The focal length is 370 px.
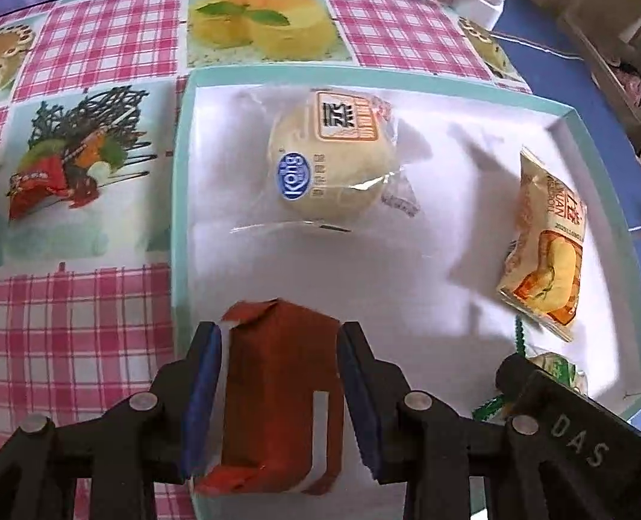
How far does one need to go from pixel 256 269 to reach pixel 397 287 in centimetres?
6.9

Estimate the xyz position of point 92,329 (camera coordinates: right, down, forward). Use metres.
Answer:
(-0.103, 0.034, 0.145)

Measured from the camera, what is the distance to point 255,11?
23.5 cm

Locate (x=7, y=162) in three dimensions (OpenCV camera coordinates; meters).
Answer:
(-0.186, -0.057, 0.158)

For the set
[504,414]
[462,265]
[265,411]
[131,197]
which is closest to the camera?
[265,411]

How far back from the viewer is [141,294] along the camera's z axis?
15.6 cm

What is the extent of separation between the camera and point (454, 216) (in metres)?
0.202

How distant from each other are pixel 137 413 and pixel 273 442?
41 millimetres

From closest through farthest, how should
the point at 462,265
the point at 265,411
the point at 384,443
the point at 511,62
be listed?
1. the point at 384,443
2. the point at 265,411
3. the point at 462,265
4. the point at 511,62

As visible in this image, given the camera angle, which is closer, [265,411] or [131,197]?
[265,411]

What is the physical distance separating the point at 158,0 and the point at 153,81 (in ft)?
0.339

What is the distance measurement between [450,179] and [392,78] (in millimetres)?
70

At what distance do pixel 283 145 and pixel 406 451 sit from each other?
0.118 m

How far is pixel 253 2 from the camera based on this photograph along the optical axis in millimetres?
239

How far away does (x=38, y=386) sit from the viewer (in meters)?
0.129

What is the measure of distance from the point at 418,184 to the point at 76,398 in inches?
8.21

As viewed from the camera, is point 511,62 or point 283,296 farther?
point 511,62

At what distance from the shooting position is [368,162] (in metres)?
0.145

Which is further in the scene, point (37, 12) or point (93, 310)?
point (37, 12)

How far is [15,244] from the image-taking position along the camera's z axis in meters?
0.146

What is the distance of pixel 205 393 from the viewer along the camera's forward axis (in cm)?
8.9

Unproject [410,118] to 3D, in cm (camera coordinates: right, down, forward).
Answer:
(5.9, -8.9, 22.0)

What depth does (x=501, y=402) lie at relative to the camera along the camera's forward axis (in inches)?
5.81
